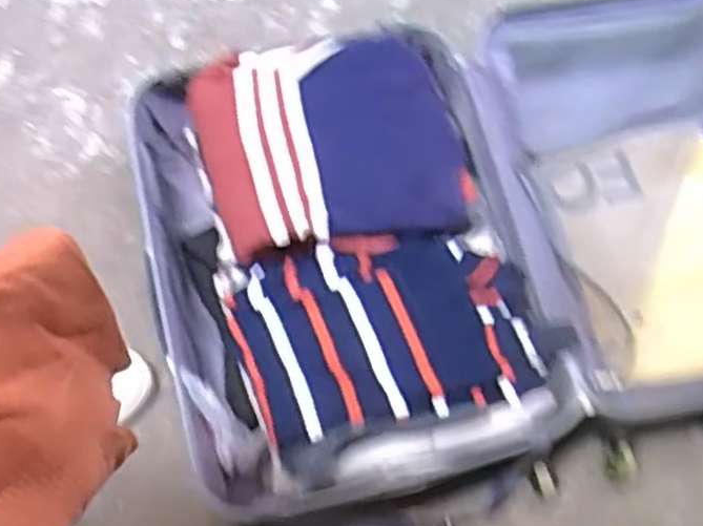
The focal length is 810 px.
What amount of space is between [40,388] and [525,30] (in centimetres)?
90.8

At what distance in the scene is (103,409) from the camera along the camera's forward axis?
21.36 inches

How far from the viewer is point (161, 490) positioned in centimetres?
99.3

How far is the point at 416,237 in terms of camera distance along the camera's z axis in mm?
975

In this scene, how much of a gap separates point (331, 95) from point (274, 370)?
13.51 inches

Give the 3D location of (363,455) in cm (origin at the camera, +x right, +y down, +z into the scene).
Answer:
(1.4, 21.5, 90.2)

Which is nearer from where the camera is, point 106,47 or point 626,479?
point 626,479

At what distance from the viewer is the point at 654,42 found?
116.4cm

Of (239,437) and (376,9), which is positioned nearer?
(239,437)

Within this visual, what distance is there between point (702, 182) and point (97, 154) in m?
0.88

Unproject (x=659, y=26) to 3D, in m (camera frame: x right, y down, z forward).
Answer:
(0.454, -0.349, 1.159)

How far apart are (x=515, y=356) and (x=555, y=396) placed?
0.214 feet

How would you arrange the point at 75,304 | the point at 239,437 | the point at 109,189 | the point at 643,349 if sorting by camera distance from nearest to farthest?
the point at 75,304
the point at 239,437
the point at 643,349
the point at 109,189

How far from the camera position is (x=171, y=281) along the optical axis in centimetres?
107.0

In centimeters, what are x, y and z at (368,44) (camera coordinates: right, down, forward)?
(2.3, -28.0, 104.1)

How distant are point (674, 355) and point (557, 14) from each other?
51.5 centimetres

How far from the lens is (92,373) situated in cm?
53.6

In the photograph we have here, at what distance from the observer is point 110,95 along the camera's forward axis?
1.26m

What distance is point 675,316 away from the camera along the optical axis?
3.461ft

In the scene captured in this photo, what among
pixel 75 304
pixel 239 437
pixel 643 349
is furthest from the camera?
pixel 643 349

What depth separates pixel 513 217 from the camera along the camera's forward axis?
1044mm

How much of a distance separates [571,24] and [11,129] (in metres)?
0.84

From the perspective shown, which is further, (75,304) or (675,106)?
(675,106)
